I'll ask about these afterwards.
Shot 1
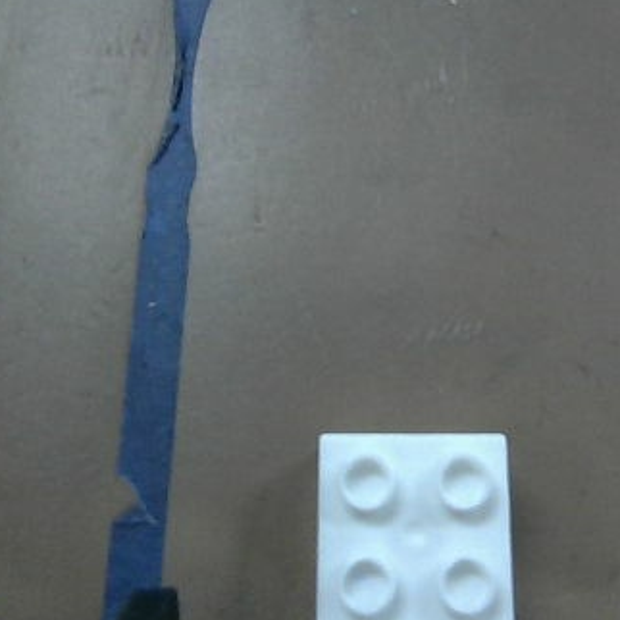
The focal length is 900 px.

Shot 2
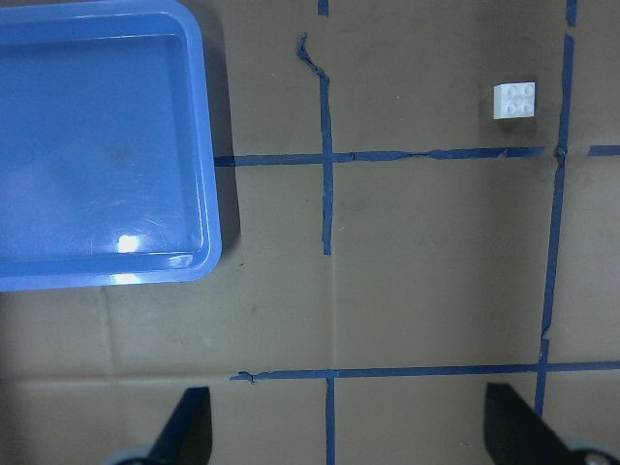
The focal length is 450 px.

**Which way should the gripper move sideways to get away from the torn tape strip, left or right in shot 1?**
right

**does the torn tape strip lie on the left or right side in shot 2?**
right

